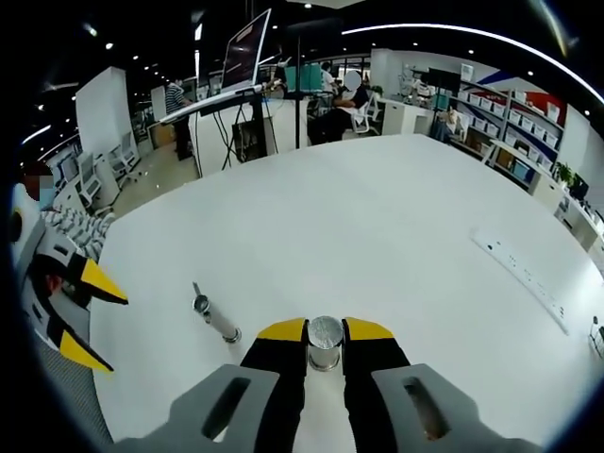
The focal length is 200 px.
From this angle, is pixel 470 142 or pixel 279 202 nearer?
pixel 279 202

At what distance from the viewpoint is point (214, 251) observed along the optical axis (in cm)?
22.8

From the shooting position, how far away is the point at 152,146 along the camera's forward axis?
3.285m

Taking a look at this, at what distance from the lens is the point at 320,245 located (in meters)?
0.237

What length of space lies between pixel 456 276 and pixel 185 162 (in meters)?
3.315

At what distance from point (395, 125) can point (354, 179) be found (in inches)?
118.33

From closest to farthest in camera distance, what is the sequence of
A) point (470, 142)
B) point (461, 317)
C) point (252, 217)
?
point (461, 317)
point (252, 217)
point (470, 142)

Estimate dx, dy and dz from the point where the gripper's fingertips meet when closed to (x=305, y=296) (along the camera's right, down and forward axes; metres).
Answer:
(-0.013, 0.003, 0.061)

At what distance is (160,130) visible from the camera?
3.135 m

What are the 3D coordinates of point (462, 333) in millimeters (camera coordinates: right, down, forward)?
(152, 106, 141)

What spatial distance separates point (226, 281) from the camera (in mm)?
196

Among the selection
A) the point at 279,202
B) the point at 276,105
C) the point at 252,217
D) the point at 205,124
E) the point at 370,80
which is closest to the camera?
the point at 252,217

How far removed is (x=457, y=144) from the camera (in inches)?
114.48

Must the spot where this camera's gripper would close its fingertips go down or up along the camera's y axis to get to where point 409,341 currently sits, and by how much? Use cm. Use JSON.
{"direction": "down", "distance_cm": 3.9}

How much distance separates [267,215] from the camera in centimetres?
28.1

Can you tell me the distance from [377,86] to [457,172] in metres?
3.952

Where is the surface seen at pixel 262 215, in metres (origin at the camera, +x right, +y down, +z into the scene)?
(-0.075, -0.021, 0.281)

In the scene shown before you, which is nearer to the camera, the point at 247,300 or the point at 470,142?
the point at 247,300

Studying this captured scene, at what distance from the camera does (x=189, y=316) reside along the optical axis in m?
0.160

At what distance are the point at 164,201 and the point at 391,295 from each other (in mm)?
429

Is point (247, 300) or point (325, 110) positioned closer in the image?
point (247, 300)

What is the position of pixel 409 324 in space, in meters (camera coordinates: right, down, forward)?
(0.090, 0.089, 0.159)

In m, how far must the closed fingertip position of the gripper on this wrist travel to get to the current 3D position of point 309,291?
0.067

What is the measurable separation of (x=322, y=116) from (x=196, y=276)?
2244mm

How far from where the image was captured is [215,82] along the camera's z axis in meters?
3.045

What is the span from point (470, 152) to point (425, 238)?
4.471 m

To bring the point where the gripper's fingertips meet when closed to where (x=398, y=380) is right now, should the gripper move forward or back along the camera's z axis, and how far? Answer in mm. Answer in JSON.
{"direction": "back", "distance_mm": 79}
